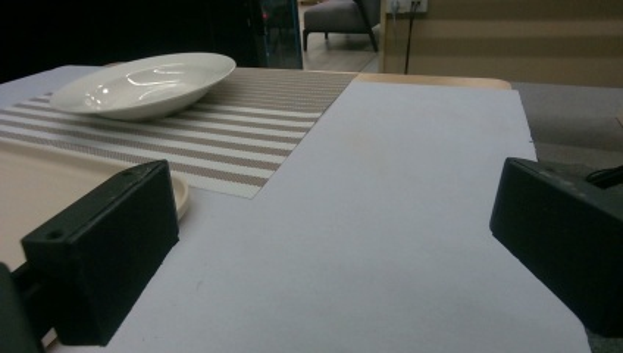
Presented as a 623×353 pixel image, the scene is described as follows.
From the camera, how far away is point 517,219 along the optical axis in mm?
79

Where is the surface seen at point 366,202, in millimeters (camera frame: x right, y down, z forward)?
(38, 18, 220)

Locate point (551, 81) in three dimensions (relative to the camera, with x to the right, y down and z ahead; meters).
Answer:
(0.992, -0.390, 1.306)

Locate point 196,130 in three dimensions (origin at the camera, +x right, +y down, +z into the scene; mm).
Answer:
(-122, -49, 340)

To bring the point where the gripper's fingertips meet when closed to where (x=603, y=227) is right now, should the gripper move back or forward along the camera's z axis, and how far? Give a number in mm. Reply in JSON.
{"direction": "back", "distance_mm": 54}

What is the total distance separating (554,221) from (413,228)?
0.424 ft

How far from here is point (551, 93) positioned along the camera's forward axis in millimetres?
2094

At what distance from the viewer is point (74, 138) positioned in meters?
0.345

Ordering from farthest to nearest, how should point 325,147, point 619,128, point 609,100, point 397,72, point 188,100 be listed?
point 609,100 → point 619,128 → point 397,72 → point 188,100 → point 325,147

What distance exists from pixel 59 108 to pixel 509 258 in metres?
0.417

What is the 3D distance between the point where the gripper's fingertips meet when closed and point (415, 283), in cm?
8.4

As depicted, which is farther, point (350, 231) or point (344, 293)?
point (350, 231)

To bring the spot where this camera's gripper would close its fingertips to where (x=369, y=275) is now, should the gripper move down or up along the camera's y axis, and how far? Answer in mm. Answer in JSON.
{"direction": "down", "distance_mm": 46}

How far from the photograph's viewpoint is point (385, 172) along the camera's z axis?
0.248 metres

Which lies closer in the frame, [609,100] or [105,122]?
[105,122]

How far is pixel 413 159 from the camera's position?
0.259 metres

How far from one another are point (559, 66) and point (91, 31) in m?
1.712

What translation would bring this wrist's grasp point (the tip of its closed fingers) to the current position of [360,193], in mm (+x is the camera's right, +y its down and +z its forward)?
(27, 6, 116)

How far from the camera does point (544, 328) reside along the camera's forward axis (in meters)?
0.139

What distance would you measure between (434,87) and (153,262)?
385mm

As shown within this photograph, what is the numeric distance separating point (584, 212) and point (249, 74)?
1.603 feet

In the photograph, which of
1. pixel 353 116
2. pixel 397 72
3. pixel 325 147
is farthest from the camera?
pixel 397 72

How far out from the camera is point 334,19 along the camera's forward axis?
3.027 meters

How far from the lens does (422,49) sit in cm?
142.6

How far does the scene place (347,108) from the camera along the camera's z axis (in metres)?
0.356

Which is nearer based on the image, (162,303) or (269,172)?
(162,303)

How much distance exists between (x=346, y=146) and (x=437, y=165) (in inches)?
3.10
